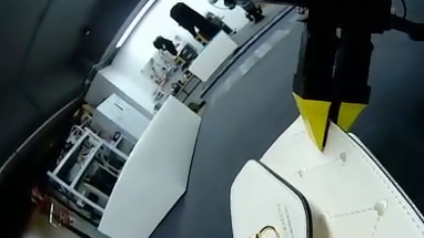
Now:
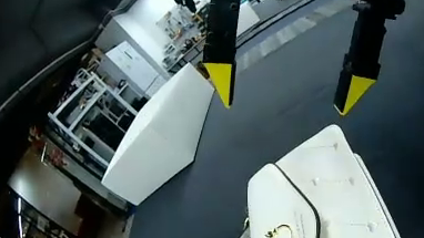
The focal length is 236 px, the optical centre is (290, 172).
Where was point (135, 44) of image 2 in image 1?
[124, 95]
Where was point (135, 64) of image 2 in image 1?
[127, 115]
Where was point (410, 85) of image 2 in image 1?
[392, 51]
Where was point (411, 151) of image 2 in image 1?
[412, 111]
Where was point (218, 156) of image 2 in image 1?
[208, 180]
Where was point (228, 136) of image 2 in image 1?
[216, 158]
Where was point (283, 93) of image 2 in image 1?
[265, 100]
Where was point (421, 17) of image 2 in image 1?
out of view
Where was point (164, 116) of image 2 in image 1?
[149, 149]
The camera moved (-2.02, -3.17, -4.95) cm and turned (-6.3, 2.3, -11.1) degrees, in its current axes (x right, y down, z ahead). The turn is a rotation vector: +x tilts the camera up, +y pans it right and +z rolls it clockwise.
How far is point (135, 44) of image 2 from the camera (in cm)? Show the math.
Match in image 1: (124, 95)
Lens distortion: too large to triangulate
Estimated depth ≈ 365.6 cm
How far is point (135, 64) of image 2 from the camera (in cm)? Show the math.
Match in image 1: (127, 115)
Lens distortion: too large to triangulate
Estimated depth ≈ 371.1 cm
